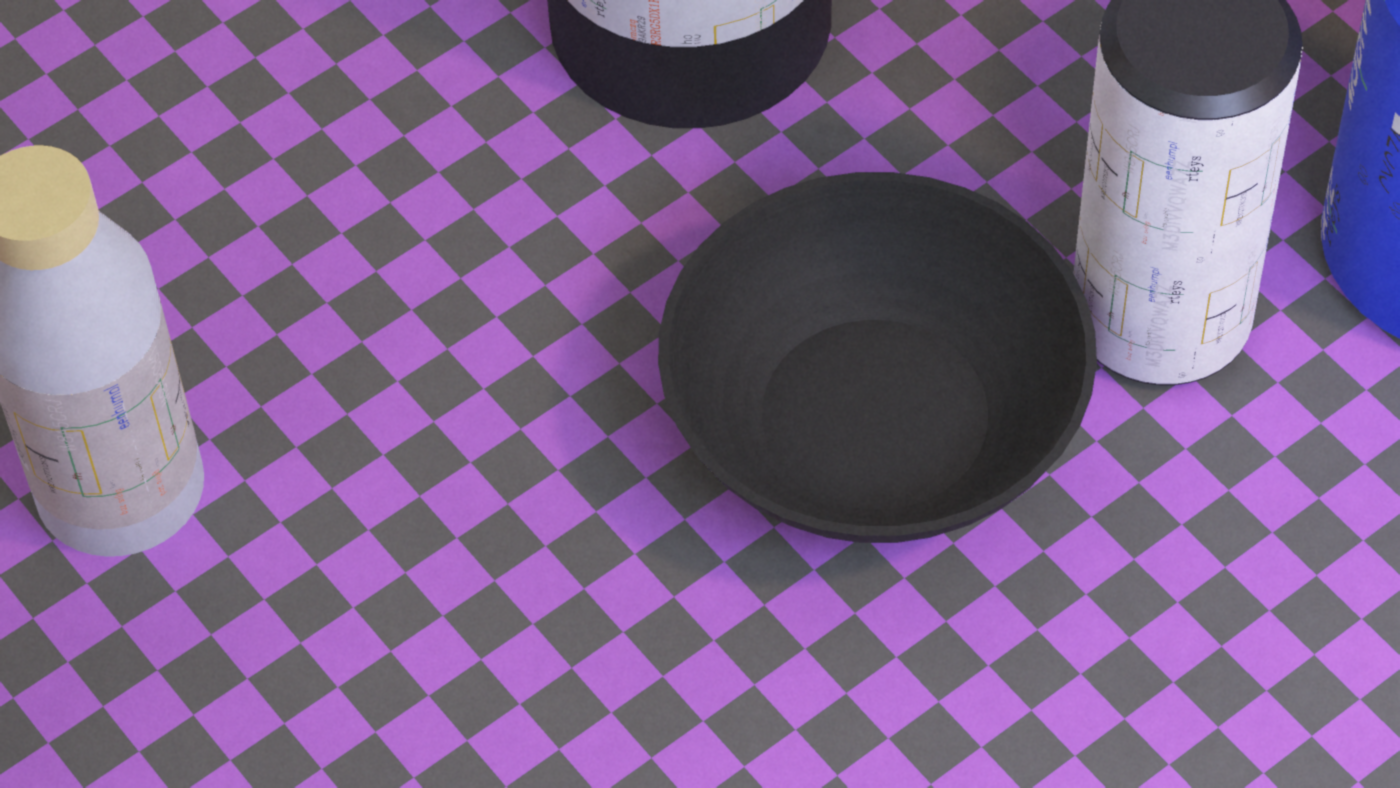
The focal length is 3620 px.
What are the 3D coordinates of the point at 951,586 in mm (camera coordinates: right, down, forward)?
(70, 54, 1012)

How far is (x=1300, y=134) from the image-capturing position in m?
1.09

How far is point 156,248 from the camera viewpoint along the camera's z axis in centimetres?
108.2

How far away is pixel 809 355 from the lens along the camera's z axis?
1.05 m

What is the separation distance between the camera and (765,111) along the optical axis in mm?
1105

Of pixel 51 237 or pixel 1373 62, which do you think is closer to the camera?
pixel 51 237

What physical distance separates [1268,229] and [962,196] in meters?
0.09

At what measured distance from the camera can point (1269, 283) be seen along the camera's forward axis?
1066 millimetres

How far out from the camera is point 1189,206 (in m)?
0.97

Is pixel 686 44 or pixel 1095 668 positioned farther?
pixel 686 44

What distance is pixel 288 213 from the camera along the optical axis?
1.09 metres

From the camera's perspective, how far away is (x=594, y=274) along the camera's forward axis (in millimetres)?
1073

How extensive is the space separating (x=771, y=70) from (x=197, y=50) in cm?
18.1

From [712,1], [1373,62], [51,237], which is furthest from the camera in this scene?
[712,1]

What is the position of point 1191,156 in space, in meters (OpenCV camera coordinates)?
(0.129, -0.062, 0.951)

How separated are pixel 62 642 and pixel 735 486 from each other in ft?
0.64

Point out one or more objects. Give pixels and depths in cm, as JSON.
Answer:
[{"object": "can", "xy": [1183, 179], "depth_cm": 95.9}]

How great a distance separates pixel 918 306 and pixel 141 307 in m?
0.23
